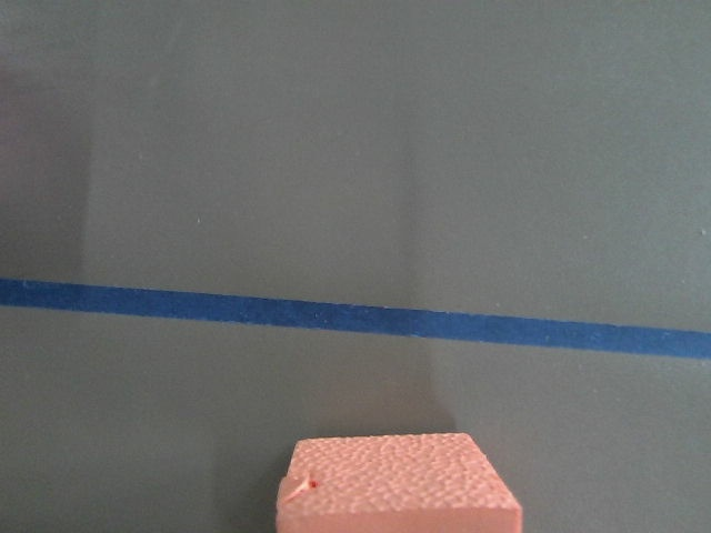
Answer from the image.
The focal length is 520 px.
[INFO] camera-to-spot at pixel (243, 232) distance: 18.7 cm
[INFO] the spot at pixel (249, 93) depth value: 18.9 cm
[INFO] the spot at pixel (360, 184) distance to camera: 18.8 cm
[INFO] measured depth of the spot at pixel (219, 96): 18.9 cm
[INFO] depth reading for the spot at pixel (359, 110): 18.9 cm
[INFO] camera-to-spot at pixel (42, 424) distance: 18.5 cm
[INFO] the spot at pixel (299, 50) distance to camera: 18.9 cm
